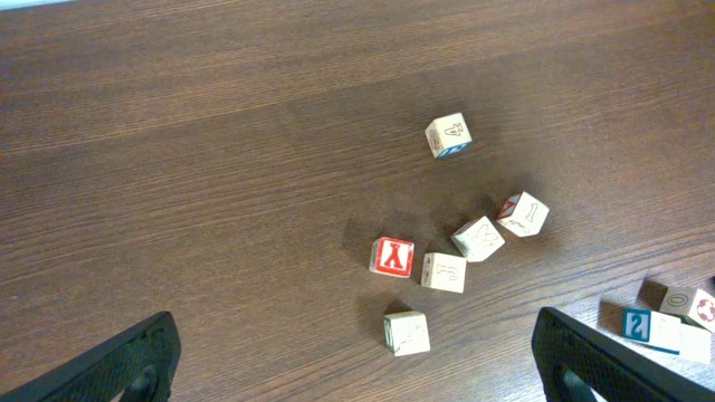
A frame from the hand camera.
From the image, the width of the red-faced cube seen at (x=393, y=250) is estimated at 34 mm.
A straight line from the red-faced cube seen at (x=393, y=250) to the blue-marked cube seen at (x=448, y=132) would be 125 mm long.
